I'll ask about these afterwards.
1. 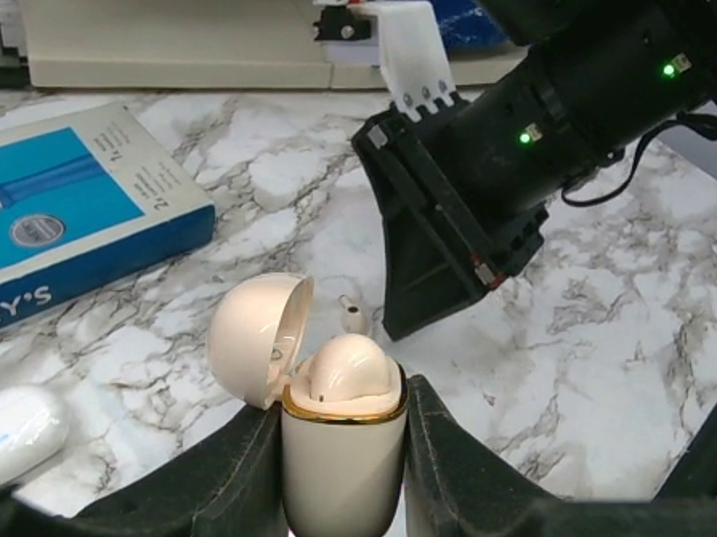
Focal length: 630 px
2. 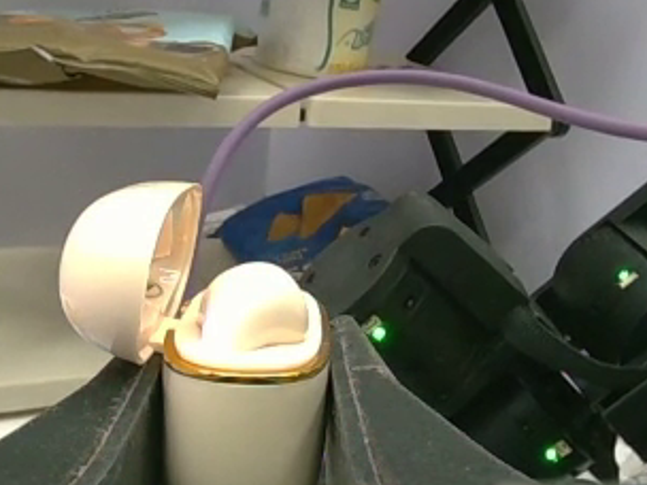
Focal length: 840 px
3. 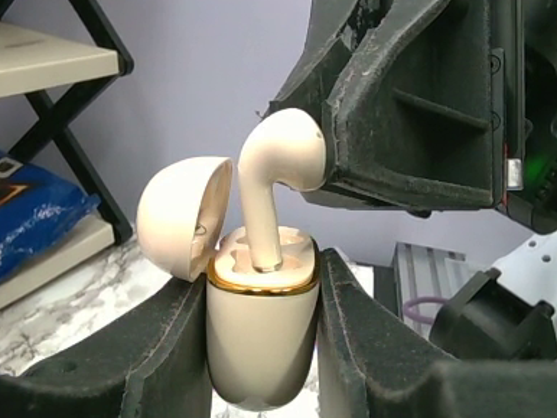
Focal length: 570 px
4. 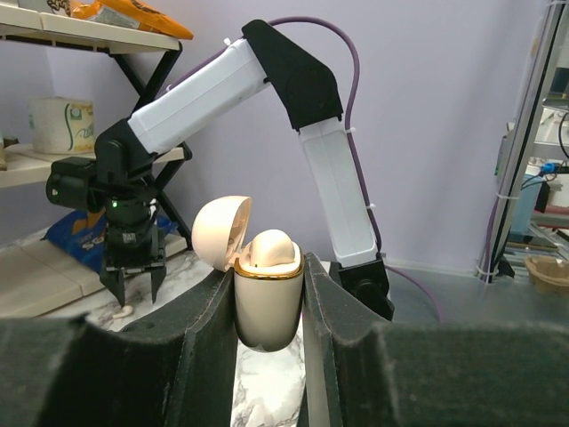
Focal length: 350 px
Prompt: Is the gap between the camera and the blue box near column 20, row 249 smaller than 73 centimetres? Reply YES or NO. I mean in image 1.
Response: YES

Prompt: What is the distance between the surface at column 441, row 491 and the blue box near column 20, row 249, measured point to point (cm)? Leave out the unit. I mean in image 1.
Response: 32.2

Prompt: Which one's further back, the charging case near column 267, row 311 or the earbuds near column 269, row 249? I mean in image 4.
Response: earbuds

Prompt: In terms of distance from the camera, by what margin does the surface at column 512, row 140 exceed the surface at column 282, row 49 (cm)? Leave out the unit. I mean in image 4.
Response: 27.1

